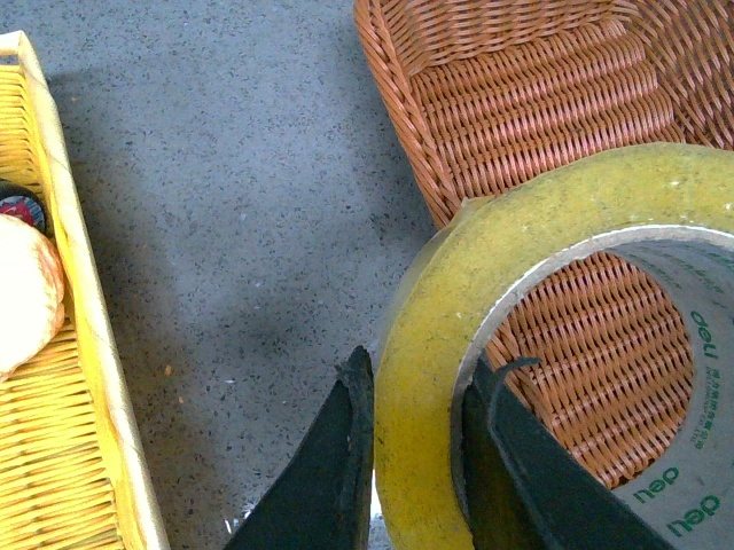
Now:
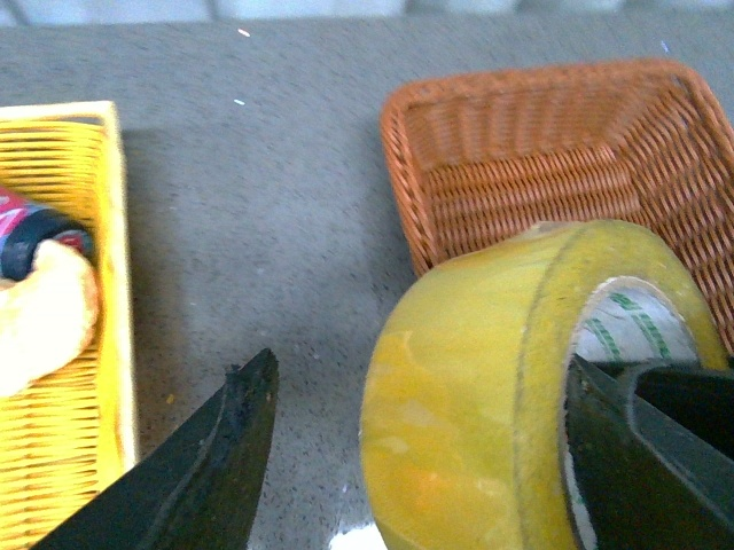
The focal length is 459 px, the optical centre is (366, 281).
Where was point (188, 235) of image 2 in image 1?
[154, 187]
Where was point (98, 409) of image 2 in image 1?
[89, 393]
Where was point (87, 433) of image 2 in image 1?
[84, 420]
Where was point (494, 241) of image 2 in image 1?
[500, 146]
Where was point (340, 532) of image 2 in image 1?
hidden
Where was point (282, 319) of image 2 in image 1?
[276, 266]
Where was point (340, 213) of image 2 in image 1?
[322, 138]
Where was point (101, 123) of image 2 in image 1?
[16, 61]
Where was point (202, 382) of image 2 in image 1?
[199, 347]
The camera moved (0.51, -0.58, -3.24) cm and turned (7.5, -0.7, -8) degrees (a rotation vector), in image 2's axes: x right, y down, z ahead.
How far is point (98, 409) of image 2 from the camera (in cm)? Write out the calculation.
Same point in image 1: (89, 393)
Lens distortion: small
Corrected for the turn = (89, 393) rotated by (-7.5, 0.7, 8) degrees = (69, 417)
Parallax in x = 69 - 98 = -29 px
Pixels from centre = 69 - 366 = -297 px
Depth = (focal length * move right - pixels from centre * move ahead) / parallax = (459 * 0.51 - (-297) * (-3.24)) / (-29) = (234.09 - 962.28) / (-29) = -728.19 / (-29) = 25.1 cm
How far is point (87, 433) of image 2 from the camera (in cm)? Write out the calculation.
Same point in image 1: (84, 420)
Lens distortion: small
Corrected for the turn = (84, 420) rotated by (-7.5, 0.7, 8) degrees = (58, 444)
Parallax in x = 58 - 87 = -29 px
Pixels from centre = 58 - 366 = -308 px
Depth = (focal length * move right - pixels from centre * move ahead) / parallax = (459 * 0.51 - (-308) * (-3.24)) / (-29) = (234.09 - 997.92) / (-29) = -763.83 / (-29) = 26.3 cm
